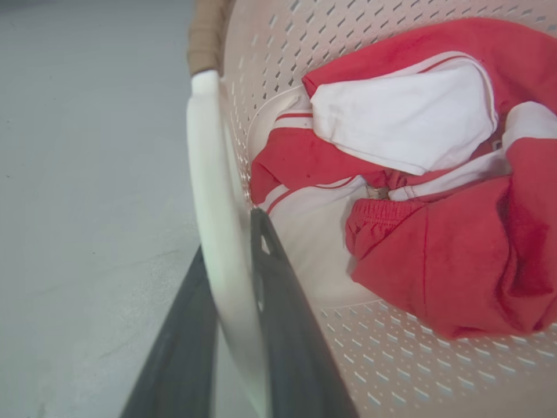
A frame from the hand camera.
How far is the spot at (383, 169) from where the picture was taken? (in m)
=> 0.255 m.
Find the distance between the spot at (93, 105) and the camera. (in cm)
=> 27.7 cm.
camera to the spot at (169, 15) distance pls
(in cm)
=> 28.1 cm.
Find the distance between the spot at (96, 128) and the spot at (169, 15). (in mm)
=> 143 mm.
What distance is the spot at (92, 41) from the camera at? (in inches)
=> 10.9 in.
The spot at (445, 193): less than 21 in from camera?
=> Yes.
